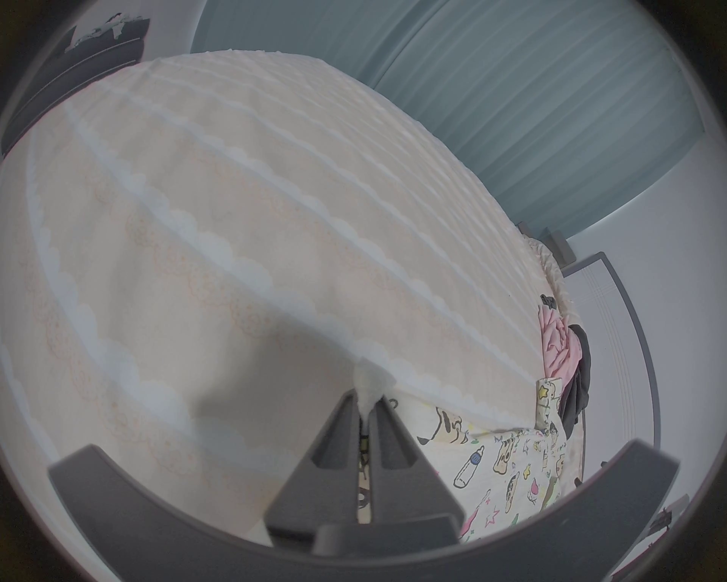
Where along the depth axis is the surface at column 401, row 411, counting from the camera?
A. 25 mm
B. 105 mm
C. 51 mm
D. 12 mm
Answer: B.
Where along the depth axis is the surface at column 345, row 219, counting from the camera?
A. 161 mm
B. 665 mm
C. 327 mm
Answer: A.
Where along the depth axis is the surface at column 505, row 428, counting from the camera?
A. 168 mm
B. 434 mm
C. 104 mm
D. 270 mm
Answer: A.
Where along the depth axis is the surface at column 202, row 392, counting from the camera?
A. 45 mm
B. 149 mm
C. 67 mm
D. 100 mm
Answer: C.
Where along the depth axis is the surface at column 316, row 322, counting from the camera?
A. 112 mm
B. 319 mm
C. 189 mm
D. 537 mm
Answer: A.
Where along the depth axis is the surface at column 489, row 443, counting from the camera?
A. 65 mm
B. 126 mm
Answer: B.
